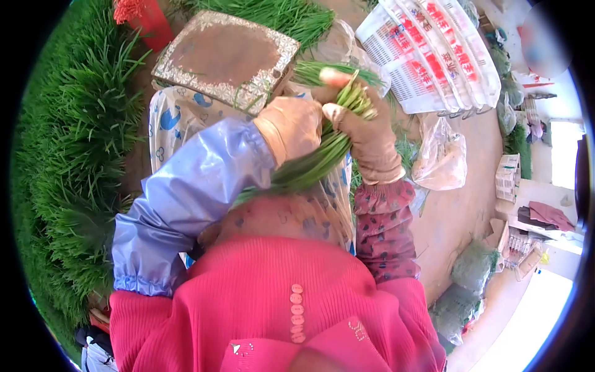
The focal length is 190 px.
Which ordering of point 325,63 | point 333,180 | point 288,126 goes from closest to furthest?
point 288,126
point 333,180
point 325,63

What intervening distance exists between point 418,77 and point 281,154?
0.879 meters

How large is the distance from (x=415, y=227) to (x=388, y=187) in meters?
1.100

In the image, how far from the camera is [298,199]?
14.07 inches

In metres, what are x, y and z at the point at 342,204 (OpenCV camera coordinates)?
(0.093, 0.048, 0.398)

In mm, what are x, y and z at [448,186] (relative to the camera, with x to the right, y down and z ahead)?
(962, 29, 945)

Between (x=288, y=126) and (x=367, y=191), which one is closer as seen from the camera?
(x=288, y=126)

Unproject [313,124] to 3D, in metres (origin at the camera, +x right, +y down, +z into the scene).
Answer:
(0.016, -0.068, 0.219)

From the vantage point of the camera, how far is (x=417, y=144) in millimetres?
960

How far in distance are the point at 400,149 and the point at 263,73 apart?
0.787 meters

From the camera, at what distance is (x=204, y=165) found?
0.188m

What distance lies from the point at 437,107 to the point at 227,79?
91.1 centimetres

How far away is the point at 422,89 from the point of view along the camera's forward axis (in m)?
0.703

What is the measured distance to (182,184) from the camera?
175mm

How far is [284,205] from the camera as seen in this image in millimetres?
313

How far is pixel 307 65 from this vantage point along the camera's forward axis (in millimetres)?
765

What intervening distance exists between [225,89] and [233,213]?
15.57 inches

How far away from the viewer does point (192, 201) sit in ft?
0.605

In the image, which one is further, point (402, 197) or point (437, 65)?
point (437, 65)

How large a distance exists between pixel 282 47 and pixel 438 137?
101.5 cm

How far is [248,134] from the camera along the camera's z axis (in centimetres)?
19.6

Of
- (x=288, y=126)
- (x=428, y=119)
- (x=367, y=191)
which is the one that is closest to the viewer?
(x=288, y=126)
